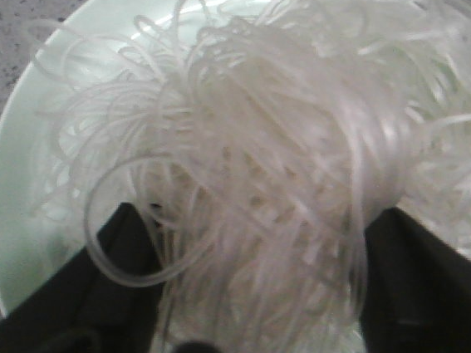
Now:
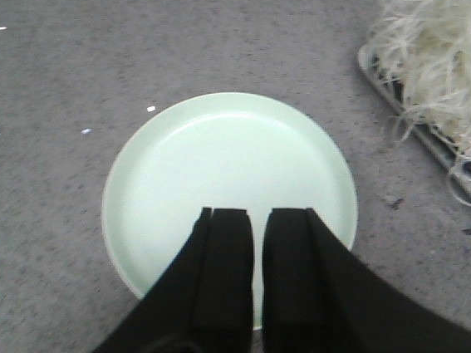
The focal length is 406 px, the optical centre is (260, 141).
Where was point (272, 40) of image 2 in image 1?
out of view
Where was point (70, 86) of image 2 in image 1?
out of view
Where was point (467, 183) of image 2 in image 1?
out of view
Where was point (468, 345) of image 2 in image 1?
on the gripper
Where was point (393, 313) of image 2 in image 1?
on the gripper
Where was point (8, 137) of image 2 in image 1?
out of view
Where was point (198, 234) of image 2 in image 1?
on the gripper
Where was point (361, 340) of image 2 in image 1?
on the gripper
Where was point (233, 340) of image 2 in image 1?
on the gripper
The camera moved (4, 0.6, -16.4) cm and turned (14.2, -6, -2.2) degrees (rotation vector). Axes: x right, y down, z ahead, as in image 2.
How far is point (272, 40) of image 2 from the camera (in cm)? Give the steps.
In image 1: out of view, so can't triangulate
Depth ≈ 39.1 cm
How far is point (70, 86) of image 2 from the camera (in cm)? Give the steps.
In image 1: out of view, so can't triangulate
Depth ≈ 37.0 cm
